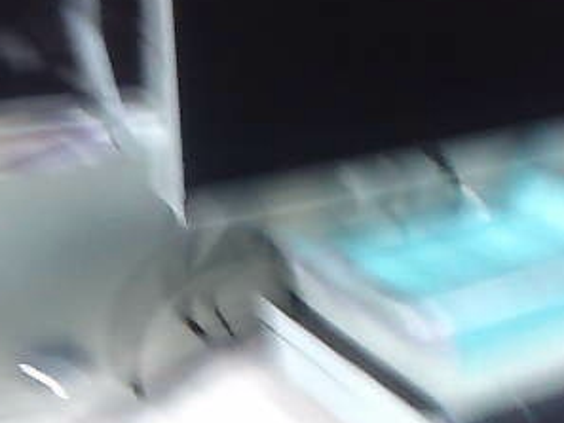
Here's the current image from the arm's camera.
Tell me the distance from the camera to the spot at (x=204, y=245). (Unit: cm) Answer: 61.4 cm.
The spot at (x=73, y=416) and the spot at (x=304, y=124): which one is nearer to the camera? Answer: The spot at (x=304, y=124).
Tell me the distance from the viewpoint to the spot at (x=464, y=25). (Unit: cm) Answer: 50.5 cm.
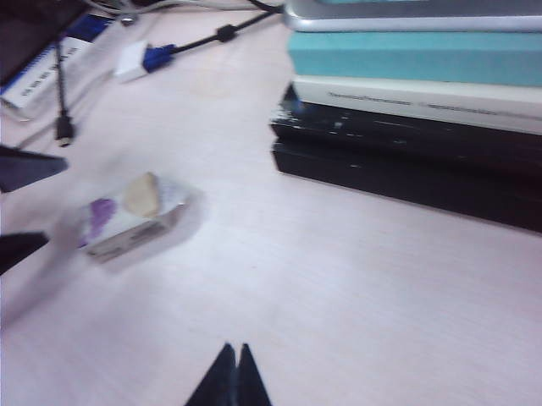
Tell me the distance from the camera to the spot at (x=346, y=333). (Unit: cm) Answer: 24.1 cm.
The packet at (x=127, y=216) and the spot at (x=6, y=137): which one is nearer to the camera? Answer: The packet at (x=127, y=216).
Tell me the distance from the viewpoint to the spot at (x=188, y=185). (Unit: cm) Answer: 35.9 cm.
